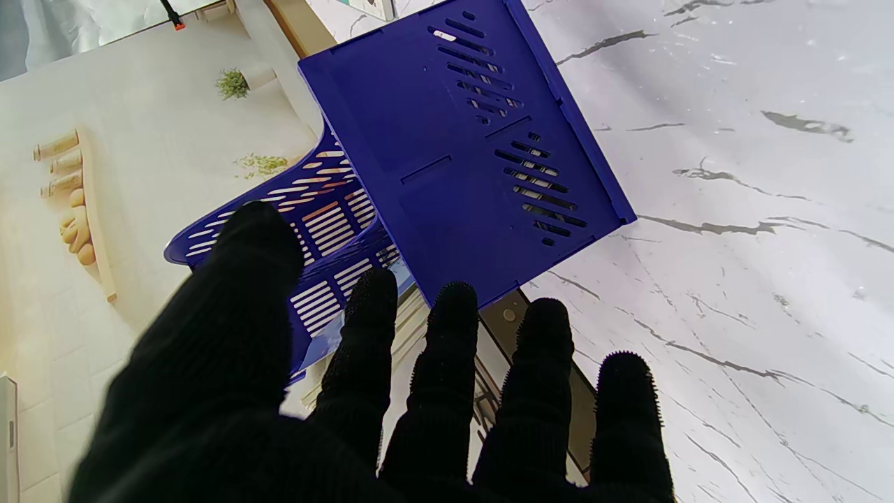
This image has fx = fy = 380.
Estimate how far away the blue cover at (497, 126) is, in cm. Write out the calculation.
True size ~ 12.5 cm
Edges: (369, 196), (567, 89)
Size in the image = sqrt((567 - 369)**2 + (196 - 89)**2) = 225 px
Distance from the camera = focal length * true size / size in the image = 380 * 12.5 / 225 = 21.1 cm
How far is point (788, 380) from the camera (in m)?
0.18
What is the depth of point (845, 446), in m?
0.17
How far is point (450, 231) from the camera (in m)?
0.20
